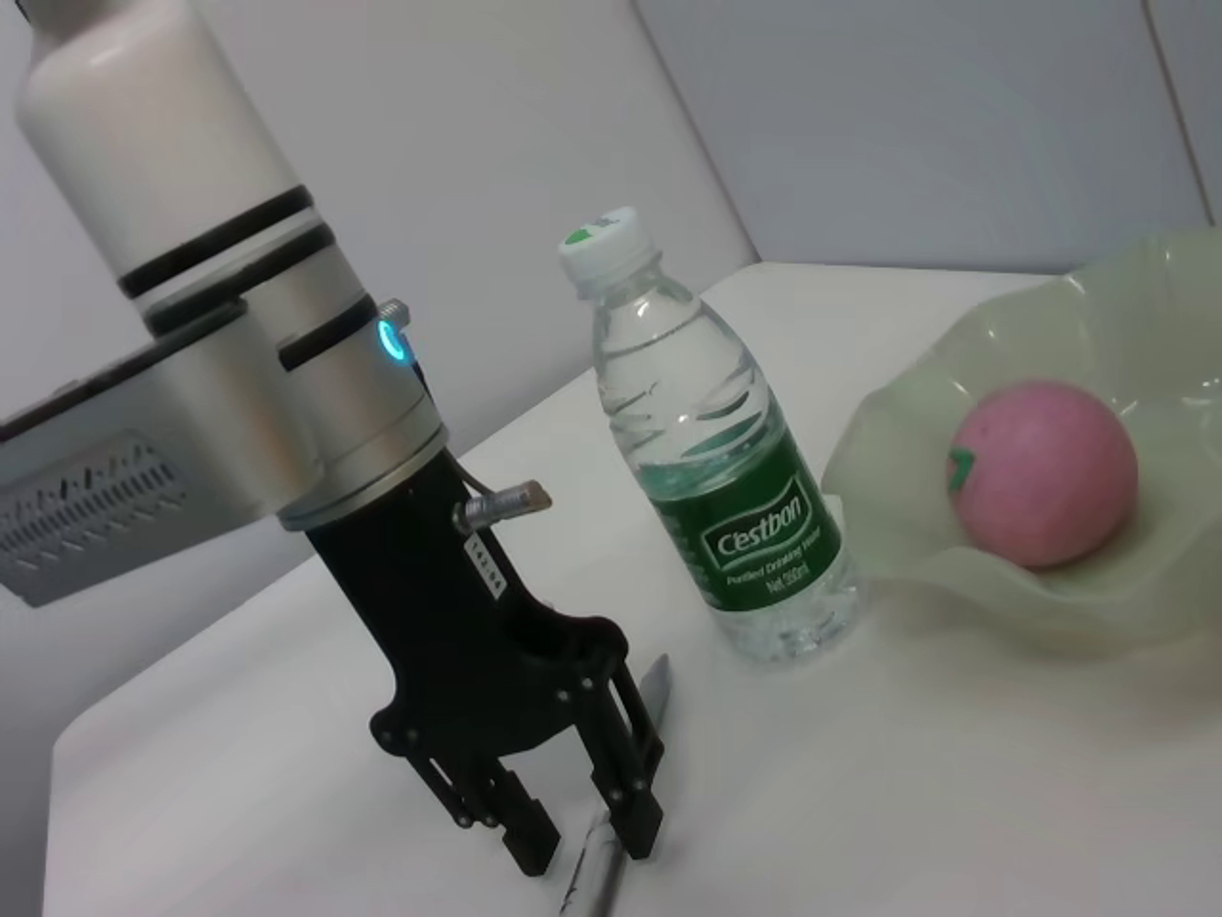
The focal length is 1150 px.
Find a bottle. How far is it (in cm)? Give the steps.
Position in the image: (716, 449)
Endpoints: (585, 224), (824, 644)
Apparent span = √((824 - 585)² + (644 - 224)²) = 483 px
Actual span ≈ 18.1 cm
Distance = focal length · actual span / apparent span = 1150 · 18.1 / 483 = 43.1 cm
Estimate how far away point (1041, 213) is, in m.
0.615
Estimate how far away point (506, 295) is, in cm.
84.4
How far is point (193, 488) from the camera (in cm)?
26.2
